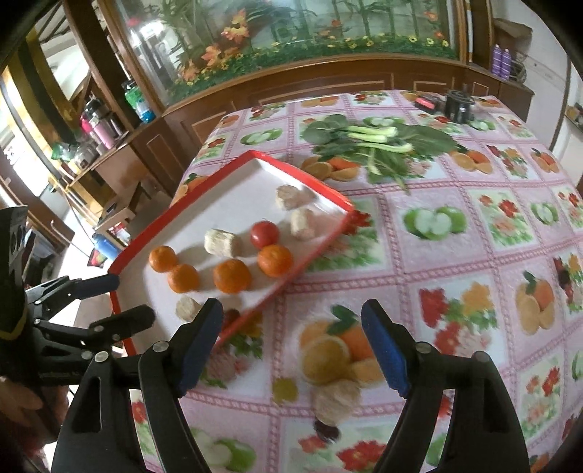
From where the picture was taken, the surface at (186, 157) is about 125 cm away.
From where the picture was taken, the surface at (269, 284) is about 22 cm away.
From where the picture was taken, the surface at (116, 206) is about 105 cm away.
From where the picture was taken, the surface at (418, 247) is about 21 cm away.
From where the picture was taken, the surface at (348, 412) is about 13 cm away.
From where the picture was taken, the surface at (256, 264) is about 24 cm away.
